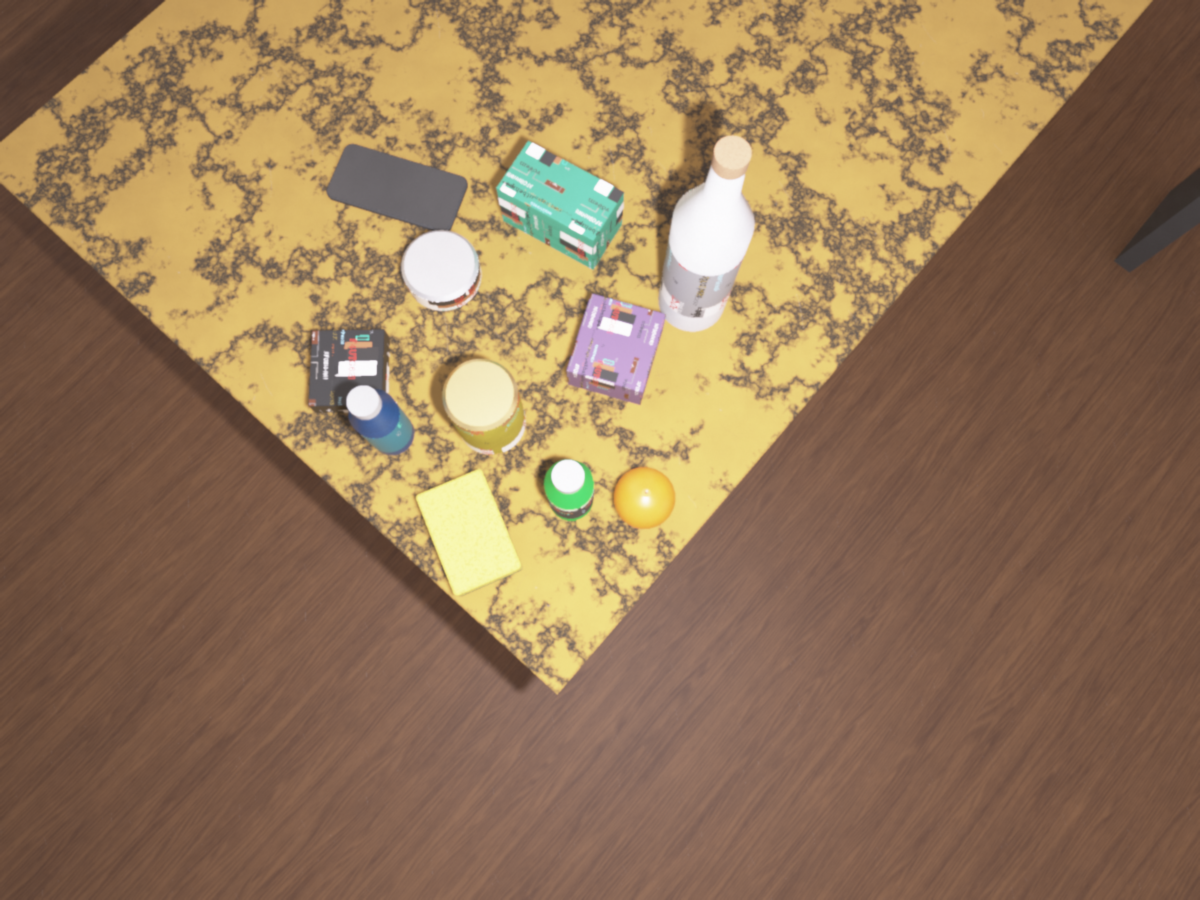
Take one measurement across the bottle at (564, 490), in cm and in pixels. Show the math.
Real span: about 4.6 cm
Opposite edges: (545, 490), (593, 490)
Span in the image = 593 - 545 = 48 px
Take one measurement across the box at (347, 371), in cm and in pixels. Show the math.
Real span: about 8.4 cm
Opposite edges: (310, 371), (388, 371)
Span in the image = 388 - 310 = 78 px
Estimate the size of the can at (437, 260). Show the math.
Real span: about 9.1 cm
Opposite edges: (424, 234), (460, 306)
Span in the image = sqrt((460 - 424)^2 + (306 - 234)^2) = 80 px
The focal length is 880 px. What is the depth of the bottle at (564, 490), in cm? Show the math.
Depth = focal length * real span / span in the image = 880 * 4.6 / 48 = 84.3 cm
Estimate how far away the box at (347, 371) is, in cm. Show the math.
Depth = focal length * real span / span in the image = 880 * 8.4 / 78 = 94.8 cm
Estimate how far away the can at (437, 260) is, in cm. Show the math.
Depth = focal length * real span / span in the image = 880 * 9.1 / 80 = 100.1 cm
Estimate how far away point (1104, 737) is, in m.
1.51
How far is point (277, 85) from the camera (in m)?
1.05
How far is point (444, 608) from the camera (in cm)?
155.4
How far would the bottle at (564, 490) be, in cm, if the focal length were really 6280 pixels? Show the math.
Depth = focal length * real span / span in the image = 6280 * 4.6 / 48 = 601.8 cm
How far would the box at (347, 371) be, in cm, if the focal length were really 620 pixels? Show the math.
Depth = focal length * real span / span in the image = 620 * 8.4 / 78 = 66.8 cm
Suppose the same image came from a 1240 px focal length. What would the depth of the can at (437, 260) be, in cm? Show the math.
Depth = focal length * real span / span in the image = 1240 * 9.1 / 80 = 141.1 cm
